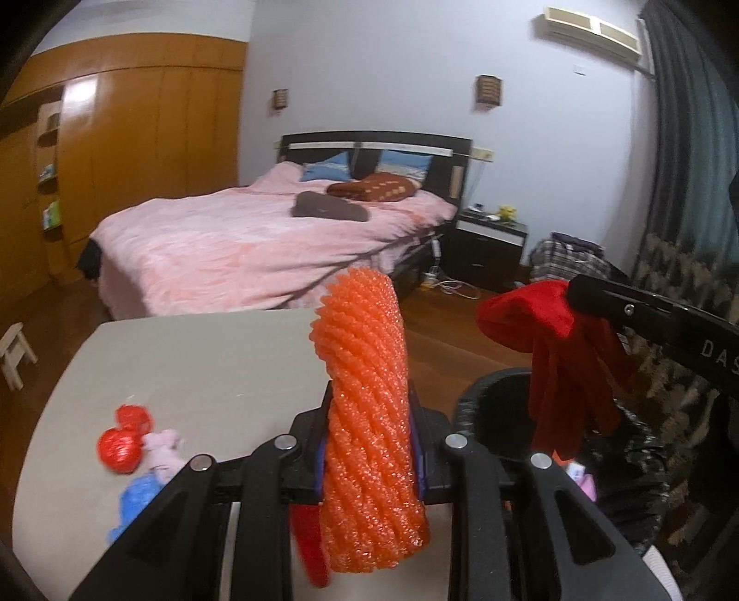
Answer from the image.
* **distant one of the pink bed at [259, 241], the grey table at [185, 361]:** the pink bed
* **distant one of the pink scrap at [162, 446], the nightstand at [490, 245]:** the nightstand
* **distant one of the black bin at [499, 412], the spot at pixel [254, 129]:** the spot at pixel [254, 129]
* **distant one of the spot at pixel [208, 167], the spot at pixel [487, 97]:** the spot at pixel [208, 167]
* **distant one of the spot at pixel [187, 183], the spot at pixel [331, 427]:** the spot at pixel [187, 183]
* **distant one of the spot at pixel [278, 276], the spot at pixel [324, 145]:** the spot at pixel [324, 145]
* **d(the pink bed at [259, 241], the grey table at [185, 361]):** 51 centimeters
